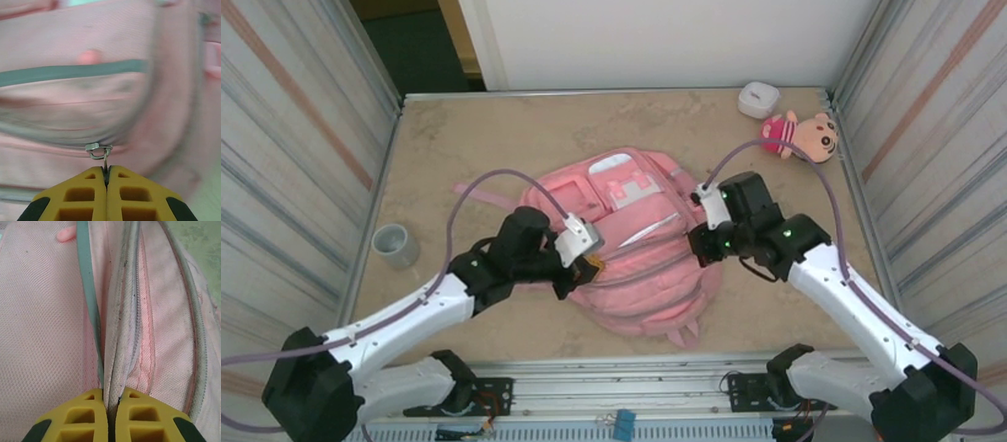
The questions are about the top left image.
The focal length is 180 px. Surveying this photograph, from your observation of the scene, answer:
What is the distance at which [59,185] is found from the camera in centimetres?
7.1

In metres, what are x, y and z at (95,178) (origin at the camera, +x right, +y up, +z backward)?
(-0.006, -0.029, -0.078)

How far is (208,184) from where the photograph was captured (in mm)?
224

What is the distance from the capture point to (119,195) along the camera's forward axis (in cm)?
6.5

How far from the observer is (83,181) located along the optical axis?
74 mm

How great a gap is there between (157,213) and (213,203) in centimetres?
21.0

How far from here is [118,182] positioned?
73 millimetres

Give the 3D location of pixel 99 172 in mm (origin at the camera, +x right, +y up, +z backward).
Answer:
(-5, -28, -83)

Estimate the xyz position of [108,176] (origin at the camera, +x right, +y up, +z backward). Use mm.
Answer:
(-1, -28, -79)

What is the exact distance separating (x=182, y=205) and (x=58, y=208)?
40mm

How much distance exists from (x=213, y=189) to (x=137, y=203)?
0.686 feet

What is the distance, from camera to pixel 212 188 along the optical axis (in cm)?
22.2

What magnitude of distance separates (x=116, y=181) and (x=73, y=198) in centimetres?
1.8

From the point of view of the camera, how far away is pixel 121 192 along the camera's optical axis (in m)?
0.070

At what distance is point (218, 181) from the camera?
22.2cm

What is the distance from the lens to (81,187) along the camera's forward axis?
7.1 cm
